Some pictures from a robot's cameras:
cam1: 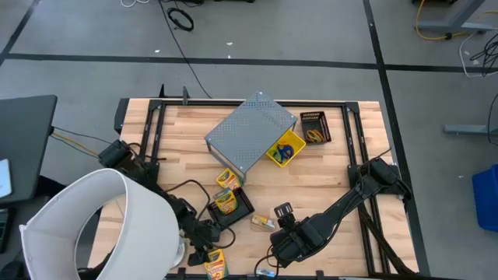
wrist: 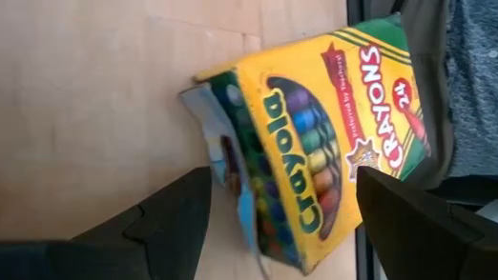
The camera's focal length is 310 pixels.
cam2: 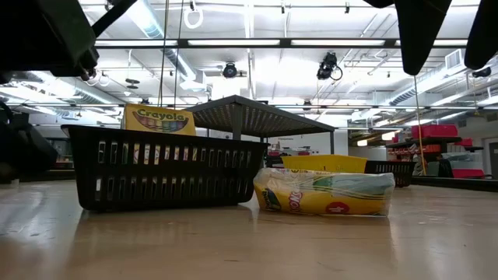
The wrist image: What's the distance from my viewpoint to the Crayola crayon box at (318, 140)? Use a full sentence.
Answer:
The camera depth at the Crayola crayon box at (318, 140) is 10.6 centimeters.
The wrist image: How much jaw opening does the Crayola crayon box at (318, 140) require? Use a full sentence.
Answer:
Width-wise, the Crayola crayon box at (318, 140) comes in at 7.0 centimeters.
